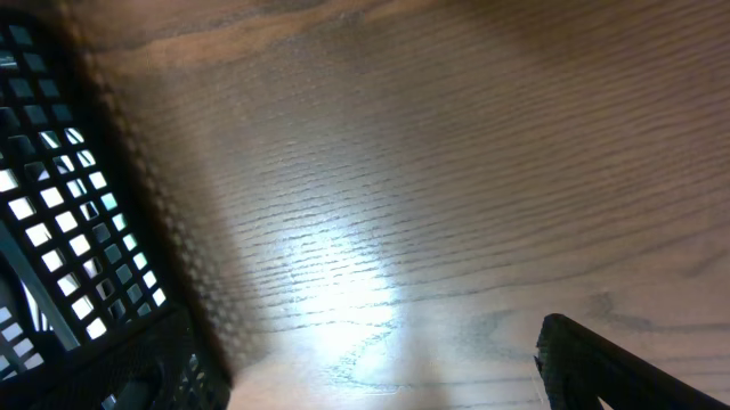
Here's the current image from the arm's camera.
side offset the black basket located at (103, 346) (centimetres) ... left by 5.2
